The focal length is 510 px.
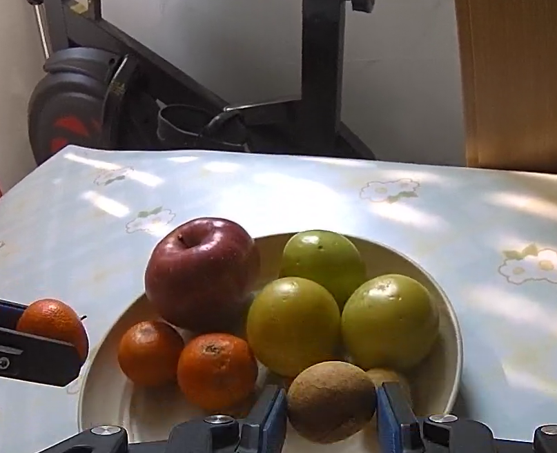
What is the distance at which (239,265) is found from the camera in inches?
10.79

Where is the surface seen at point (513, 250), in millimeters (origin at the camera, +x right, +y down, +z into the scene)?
(146, 13, 300)

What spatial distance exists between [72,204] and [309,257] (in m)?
0.343

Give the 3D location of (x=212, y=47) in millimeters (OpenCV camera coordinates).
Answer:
(-165, -433, 1191)

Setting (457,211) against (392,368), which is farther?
(457,211)

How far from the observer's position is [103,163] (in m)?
0.592

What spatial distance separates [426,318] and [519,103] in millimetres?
243

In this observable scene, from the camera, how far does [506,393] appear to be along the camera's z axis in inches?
8.65

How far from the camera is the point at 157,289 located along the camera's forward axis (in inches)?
10.85

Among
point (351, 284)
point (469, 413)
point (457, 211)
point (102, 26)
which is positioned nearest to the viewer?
point (469, 413)

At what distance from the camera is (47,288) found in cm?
39.7

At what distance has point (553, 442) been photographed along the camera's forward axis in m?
0.076

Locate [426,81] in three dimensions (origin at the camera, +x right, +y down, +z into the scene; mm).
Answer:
(300, -306, 1010)

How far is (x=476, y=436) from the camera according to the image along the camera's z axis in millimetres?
85

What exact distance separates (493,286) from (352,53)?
0.872m

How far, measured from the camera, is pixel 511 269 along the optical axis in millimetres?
287

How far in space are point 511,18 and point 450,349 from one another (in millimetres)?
265

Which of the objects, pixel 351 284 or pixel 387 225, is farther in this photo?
pixel 387 225

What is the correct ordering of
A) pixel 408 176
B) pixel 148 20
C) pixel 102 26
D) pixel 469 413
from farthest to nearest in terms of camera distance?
pixel 148 20 > pixel 102 26 > pixel 408 176 > pixel 469 413

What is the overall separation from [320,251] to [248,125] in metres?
0.591

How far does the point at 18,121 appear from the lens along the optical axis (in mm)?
1267

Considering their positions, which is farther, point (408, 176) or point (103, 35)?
point (103, 35)

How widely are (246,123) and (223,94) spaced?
1.588 ft
